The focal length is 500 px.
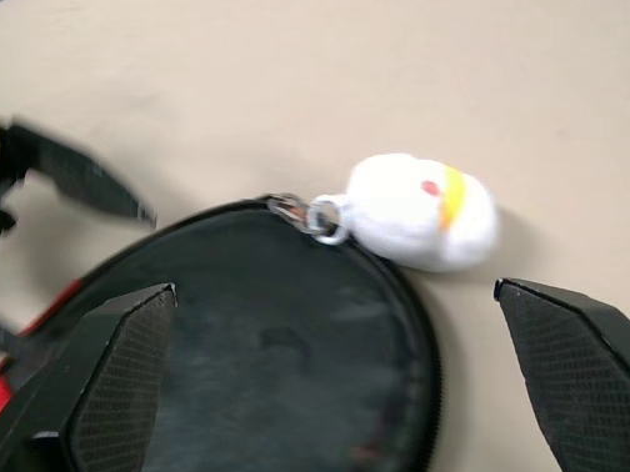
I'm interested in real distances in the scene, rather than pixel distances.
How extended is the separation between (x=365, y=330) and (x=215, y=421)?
0.217 feet

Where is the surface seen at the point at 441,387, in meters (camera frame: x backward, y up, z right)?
(-0.181, -0.055, 0.046)

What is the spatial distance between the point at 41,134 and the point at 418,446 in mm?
198

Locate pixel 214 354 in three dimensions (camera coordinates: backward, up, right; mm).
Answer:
(-196, -48, -41)

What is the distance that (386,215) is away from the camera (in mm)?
199

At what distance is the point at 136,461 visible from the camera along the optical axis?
7.7 centimetres

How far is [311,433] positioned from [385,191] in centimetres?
9.6

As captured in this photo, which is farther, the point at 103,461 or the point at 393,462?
the point at 393,462

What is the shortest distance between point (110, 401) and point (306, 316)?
5.33 inches

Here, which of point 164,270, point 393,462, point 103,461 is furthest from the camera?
point 164,270

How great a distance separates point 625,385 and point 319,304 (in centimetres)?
14.2

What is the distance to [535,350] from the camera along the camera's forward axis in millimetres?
93

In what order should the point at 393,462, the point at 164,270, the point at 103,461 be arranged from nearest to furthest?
1. the point at 103,461
2. the point at 393,462
3. the point at 164,270

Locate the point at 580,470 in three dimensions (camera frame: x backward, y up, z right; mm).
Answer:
(-77, -36, 41)

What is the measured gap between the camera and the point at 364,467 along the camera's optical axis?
15.9 centimetres

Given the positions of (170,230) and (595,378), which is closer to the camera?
(595,378)

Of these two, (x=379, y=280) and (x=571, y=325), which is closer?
(x=571, y=325)

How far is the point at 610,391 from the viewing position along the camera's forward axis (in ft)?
0.232

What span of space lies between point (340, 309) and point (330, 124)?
151 mm

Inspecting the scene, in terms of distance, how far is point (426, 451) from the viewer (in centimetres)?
16.4

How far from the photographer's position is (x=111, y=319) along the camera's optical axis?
7.6 cm

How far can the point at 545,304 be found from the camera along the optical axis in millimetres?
90

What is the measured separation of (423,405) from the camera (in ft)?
0.557
